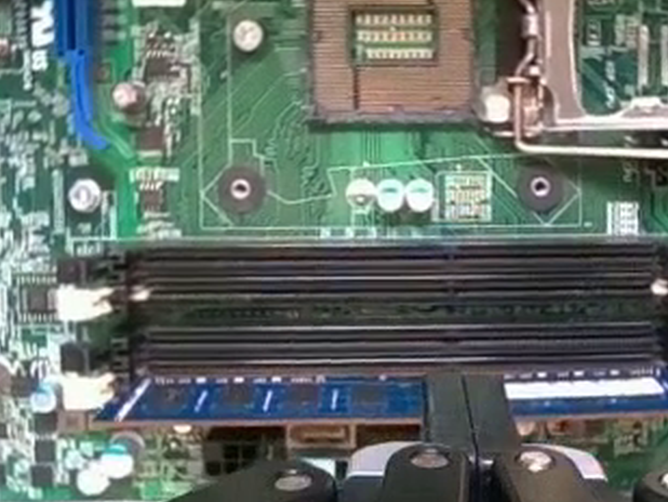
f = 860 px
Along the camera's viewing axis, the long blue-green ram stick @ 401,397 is 20.2 cm out.
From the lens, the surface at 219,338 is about 21.7 cm away.
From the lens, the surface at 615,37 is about 20.4 cm away.
